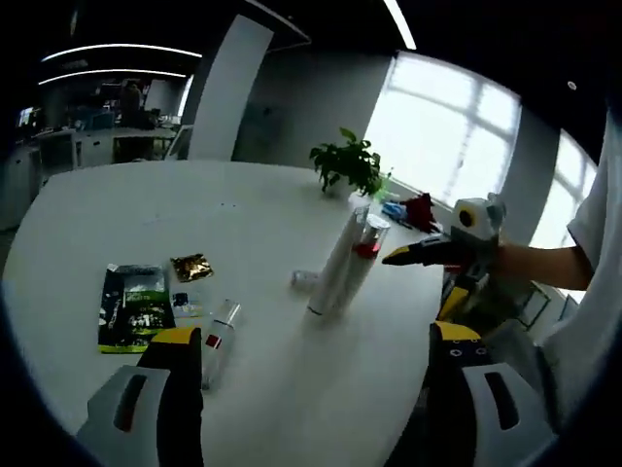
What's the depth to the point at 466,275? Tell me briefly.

Maybe 7.9 in.

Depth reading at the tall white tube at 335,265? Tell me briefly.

The tall white tube at 335,265 sits about 9.0 in away.

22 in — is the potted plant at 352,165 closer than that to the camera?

no

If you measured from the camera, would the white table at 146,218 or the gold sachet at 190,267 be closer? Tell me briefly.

I'd say the gold sachet.

